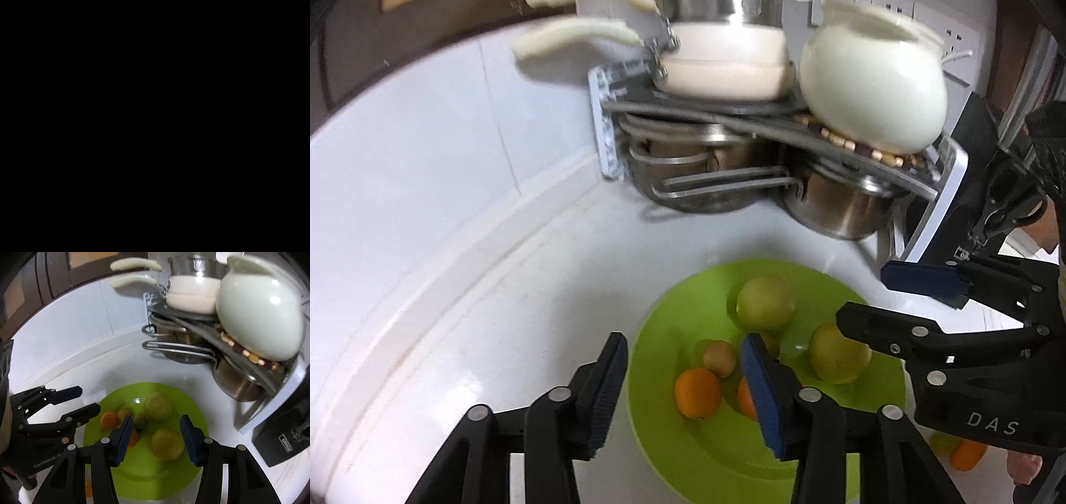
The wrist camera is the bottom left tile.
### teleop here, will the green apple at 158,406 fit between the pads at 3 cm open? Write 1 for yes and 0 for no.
0

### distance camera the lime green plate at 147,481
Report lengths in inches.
5.4 in.

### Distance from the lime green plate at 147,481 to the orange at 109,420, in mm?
119 mm.

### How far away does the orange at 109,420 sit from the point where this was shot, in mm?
189 mm.

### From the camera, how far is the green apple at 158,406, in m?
0.187 m.

